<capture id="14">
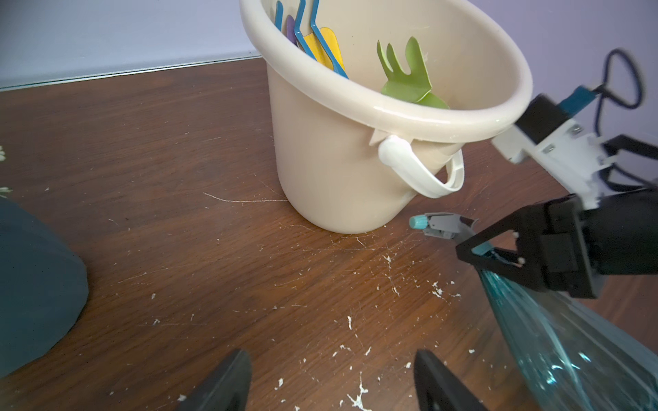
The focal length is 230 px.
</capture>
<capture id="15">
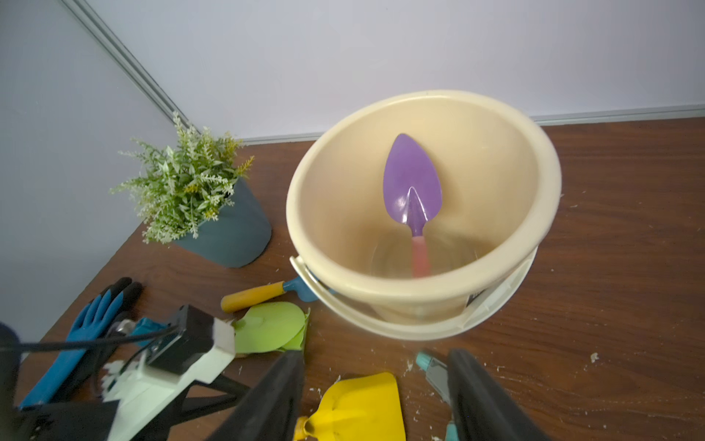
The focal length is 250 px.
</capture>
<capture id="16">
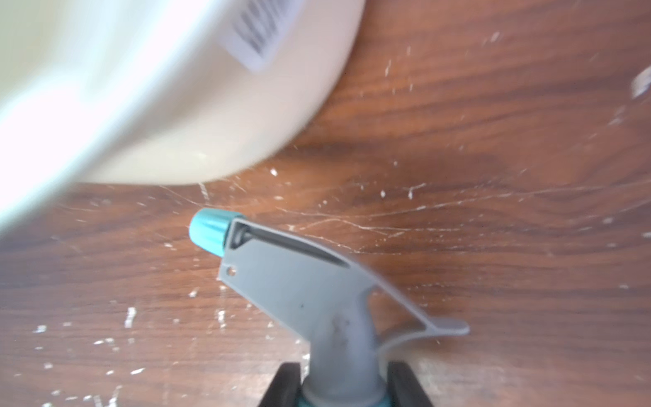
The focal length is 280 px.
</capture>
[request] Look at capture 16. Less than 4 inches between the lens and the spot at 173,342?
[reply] no
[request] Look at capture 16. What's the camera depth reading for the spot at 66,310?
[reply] 7.5 inches
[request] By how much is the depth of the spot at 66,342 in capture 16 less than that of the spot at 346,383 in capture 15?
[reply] 3.9 inches
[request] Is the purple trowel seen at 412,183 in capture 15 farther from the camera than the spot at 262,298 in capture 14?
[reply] yes
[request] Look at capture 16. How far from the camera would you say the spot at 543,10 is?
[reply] 4.8 inches
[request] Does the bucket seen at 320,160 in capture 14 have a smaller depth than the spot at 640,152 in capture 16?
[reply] no
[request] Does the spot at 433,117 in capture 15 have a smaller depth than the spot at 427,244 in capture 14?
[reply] yes
